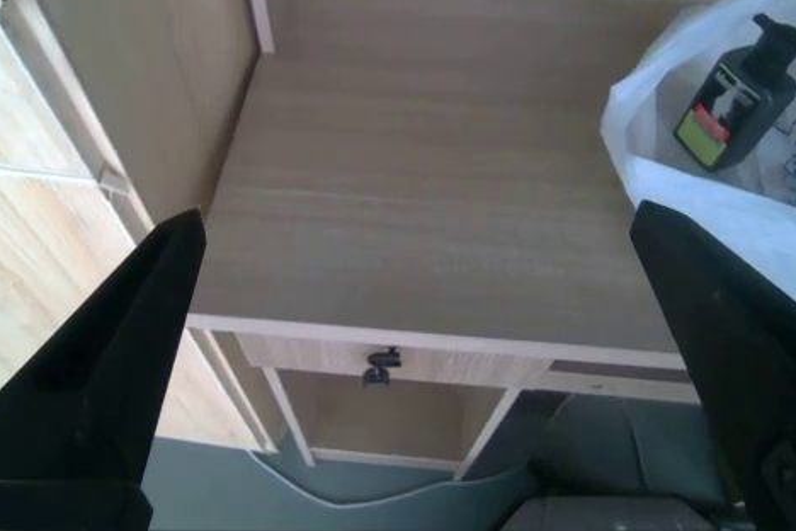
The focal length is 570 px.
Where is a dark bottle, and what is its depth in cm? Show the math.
Position in the image: (740, 102)
Endpoints: (713, 69), (777, 118)
Span in the image = sqrt((777 - 713)^2 + (118 - 69)^2) = 81 px
Actual span: about 6.6 cm
Distance = focal length * actual span / span in the image = 570 * 6.6 / 81 = 46.4 cm
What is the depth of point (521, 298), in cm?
46.3
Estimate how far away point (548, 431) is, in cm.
109.8
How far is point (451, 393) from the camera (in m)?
1.02
